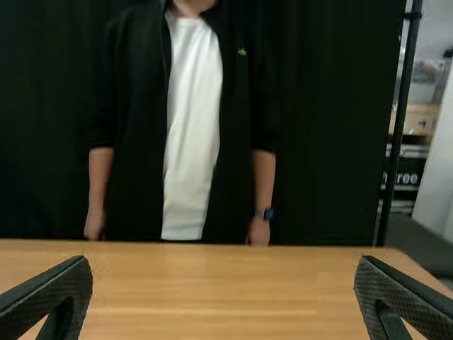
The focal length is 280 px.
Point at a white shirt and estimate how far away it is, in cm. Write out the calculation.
Position in the image: (188, 121)
Edge pixels: (190, 240), (194, 18)
Span in the image = √((194 − 190)² + (240 − 18)²) = 222 px
Real span ≈ 57.1 cm
Depth = focal length × real span ÷ span in the image = 280 × 57.1 ÷ 222 = 72.0 cm
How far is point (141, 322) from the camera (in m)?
0.432
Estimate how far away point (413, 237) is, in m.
1.617
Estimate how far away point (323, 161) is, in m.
1.002
